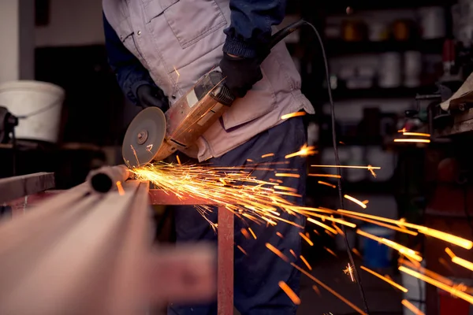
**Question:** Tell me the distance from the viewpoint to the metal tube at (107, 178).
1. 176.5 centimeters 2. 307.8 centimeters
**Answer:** 1. 176.5 centimeters

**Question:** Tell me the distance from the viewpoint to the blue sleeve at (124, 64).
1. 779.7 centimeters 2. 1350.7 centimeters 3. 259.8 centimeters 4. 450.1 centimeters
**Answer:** 3. 259.8 centimeters

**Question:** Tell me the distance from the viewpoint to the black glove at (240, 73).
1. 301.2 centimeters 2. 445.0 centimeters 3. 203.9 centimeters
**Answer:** 3. 203.9 centimeters

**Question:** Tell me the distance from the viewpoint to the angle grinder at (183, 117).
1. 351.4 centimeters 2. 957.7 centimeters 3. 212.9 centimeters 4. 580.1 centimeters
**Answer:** 3. 212.9 centimeters

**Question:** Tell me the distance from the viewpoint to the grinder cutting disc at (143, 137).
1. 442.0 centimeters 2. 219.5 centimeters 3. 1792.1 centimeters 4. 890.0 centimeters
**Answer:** 2. 219.5 centimeters

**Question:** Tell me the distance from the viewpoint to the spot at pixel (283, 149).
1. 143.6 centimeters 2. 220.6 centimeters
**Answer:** 2. 220.6 centimeters

